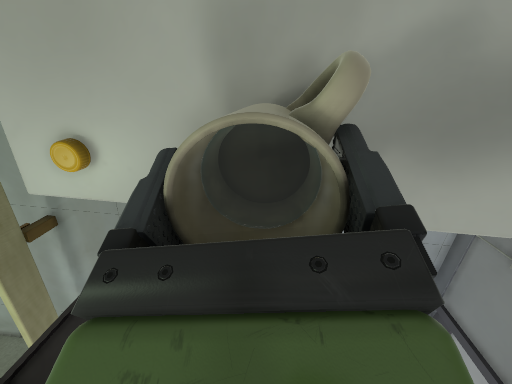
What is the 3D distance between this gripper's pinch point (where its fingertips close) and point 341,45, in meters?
0.124

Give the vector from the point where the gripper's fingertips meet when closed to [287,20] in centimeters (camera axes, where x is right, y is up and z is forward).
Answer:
(2.2, 11.2, 4.3)

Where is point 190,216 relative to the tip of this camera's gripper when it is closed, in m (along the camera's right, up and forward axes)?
(-0.035, -0.028, -0.012)

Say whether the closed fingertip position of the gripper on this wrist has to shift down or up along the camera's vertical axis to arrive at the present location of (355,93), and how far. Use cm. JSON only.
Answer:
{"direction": "up", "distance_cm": 2.2}

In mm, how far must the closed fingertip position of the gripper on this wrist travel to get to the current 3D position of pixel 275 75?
99

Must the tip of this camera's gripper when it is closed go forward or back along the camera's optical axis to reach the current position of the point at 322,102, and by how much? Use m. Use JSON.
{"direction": "back", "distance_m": 0.041}

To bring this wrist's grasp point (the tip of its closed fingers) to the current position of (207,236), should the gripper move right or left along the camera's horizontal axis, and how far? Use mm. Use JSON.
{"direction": "left", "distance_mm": 27}

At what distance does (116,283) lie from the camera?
0.068 metres

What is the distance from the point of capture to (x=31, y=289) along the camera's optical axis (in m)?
1.182

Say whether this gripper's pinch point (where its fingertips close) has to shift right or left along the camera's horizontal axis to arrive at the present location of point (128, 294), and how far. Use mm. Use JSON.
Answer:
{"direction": "left", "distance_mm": 37}

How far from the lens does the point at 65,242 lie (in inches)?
52.83

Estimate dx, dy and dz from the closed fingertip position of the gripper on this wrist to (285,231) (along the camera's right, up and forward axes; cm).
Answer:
(1.7, -4.0, 1.0)

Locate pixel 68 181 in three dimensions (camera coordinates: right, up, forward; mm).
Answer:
(-198, 11, 246)

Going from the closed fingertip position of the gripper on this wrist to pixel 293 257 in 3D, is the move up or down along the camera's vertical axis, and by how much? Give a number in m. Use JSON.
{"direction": "down", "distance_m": 0.034}

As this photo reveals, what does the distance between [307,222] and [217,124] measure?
76 millimetres

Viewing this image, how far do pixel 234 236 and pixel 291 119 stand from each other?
0.079 meters

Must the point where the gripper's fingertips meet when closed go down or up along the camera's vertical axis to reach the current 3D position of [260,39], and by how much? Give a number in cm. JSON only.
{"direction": "up", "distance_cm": 10.2}

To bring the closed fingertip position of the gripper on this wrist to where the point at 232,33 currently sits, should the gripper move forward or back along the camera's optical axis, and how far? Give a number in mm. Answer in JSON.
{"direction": "forward", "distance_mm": 49}

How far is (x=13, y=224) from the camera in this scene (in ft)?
3.513

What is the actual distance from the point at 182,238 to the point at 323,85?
0.363ft
